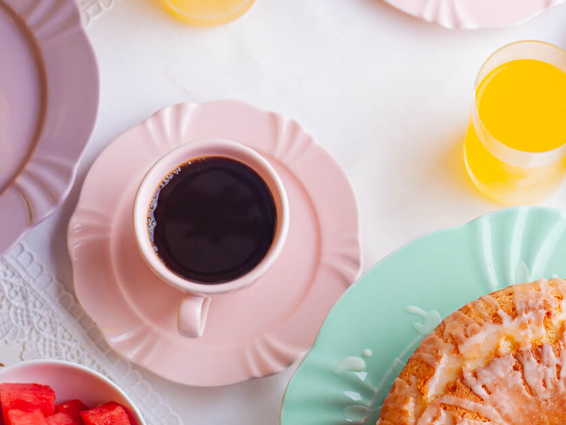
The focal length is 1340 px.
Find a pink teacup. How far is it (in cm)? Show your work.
Location: (162, 270)
Edge pixels: (183, 335), (220, 141)
Size in pixels = √((220 - 183)² + (335 - 141)²) = 197 px
Actual size ≈ 10.2 cm
Depth = focal length · actual size / size in pixels = 1340 · 10.2 / 197 = 69.4 cm
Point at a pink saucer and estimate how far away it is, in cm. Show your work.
Location: (238, 314)
Edge pixels: (75, 283), (357, 219)
Size in pixels = √((357 - 75)² + (283 - 219)²) = 289 px
Actual size ≈ 15.7 cm
Depth = focal length · actual size / size in pixels = 1340 · 15.7 / 289 = 72.8 cm
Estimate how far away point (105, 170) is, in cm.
74.6
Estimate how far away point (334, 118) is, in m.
0.768
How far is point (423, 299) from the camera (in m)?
0.681
